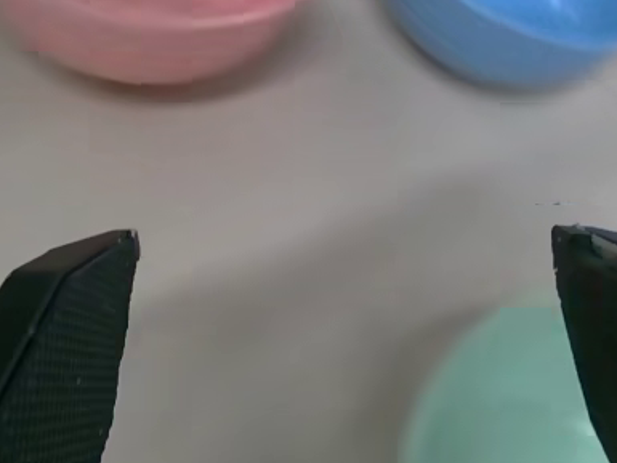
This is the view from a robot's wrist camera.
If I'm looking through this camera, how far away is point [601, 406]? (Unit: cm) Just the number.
8.8
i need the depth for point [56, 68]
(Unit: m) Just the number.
0.225
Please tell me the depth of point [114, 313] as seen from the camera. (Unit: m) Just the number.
0.091
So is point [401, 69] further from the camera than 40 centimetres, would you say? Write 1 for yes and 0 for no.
0
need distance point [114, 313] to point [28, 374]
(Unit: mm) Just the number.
28
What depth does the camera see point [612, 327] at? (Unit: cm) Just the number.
8.4
